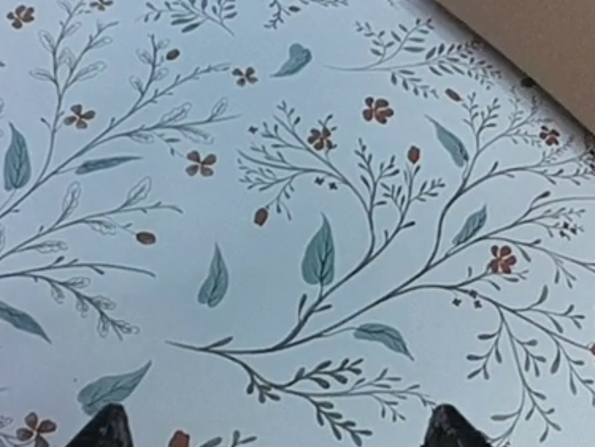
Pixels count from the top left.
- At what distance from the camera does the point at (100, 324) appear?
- 20.1 cm
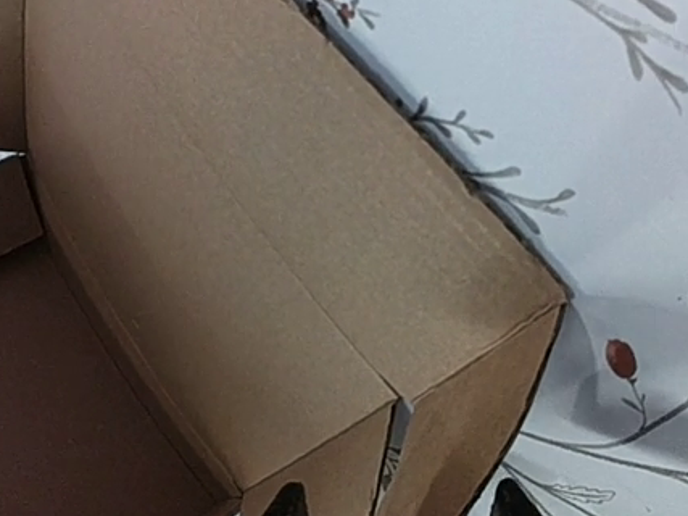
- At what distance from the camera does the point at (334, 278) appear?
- 13.2 cm
